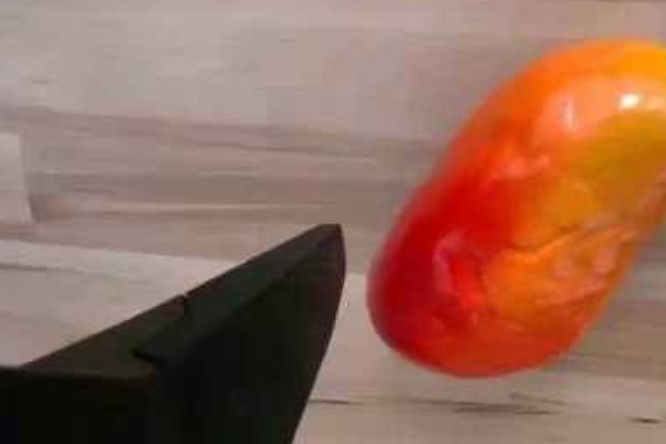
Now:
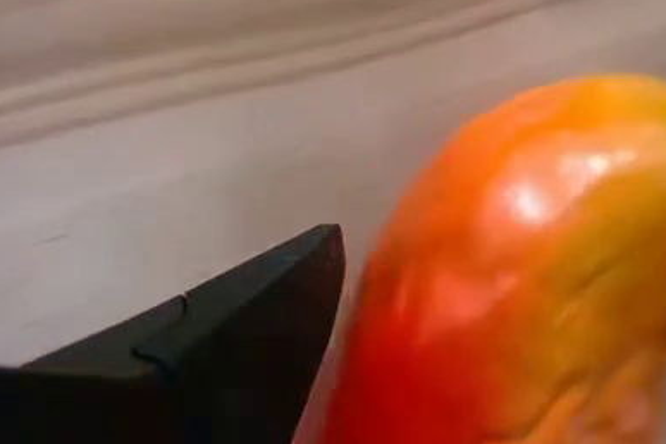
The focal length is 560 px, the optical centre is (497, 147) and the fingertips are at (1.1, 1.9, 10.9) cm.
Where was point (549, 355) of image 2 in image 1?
[559, 210]
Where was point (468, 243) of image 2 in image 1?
[527, 131]
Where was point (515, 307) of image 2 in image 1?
[544, 176]
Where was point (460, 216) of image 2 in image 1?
[528, 112]
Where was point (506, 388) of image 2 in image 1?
[528, 221]
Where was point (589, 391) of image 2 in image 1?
[579, 238]
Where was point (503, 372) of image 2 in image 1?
[528, 212]
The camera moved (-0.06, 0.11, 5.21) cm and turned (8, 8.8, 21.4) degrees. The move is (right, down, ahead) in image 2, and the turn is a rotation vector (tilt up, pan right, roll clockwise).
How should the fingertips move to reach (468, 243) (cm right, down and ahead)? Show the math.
Same point in image 1: (527, 131)
Lens distortion: small
With the camera's turn undone = (527, 131) rotated by (-8, -8.8, -21.4) degrees = (449, 214)
Shift in y = 214 - 243 = -29 px
Pixels from centre = 214 - 147 = 67 px
Depth = (focal length * move down - pixels from centre * move ahead) / shift = (560 * 0.11 - 67 * 5.21) / (-29) = (61.6 - 349.07) / (-29) = -287.47 / (-29) = 9.9 cm
Right of the camera = (x - centre x) * depth / focal length = (468 - 497) * 9.9 / 560 = -0.5 cm
Down from the camera = (y - centre y) * depth / focal length = (243 - 147) * 9.9 / 560 = 1.7 cm
Offset = (right, down, depth) - fingertips = (-0.5, 1.7, 9.9) - (1.1, 1.9, 10.9) = (-1.6, -0.2, -1.0) cm
Would the fingertips close on that exact spot? yes
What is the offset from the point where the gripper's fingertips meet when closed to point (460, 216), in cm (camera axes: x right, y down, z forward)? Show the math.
Same point in image 1: (528, 112)
Lens distortion: small
With the camera's turn undone = (528, 112) rotated by (-8, -8.8, -21.4) degrees = (443, 196)
Shift in y = 196 - 216 = -20 px
Pixels from centre = 196 - 147 = 49 px
Depth = (focal length * move down - pixels from centre * move ahead) / shift = (560 * 0.11 - 49 * 5.21) / (-20) = (61.6 - 255.29) / (-20) = -193.69 / (-20) = 9.7 cm
Right of the camera = (x - centre x) * depth / focal length = (460 - 497) * 9.7 / 560 = -0.6 cm
Down from the camera = (y - centre y) * depth / focal length = (216 - 147) * 9.7 / 560 = 1.2 cm
Offset = (right, down, depth) - fingertips = (-0.6, 1.2, 9.7) - (1.1, 1.9, 10.9) = (-1.7, -0.7, -1.2) cm
Would the fingertips close on that exact spot? maybe
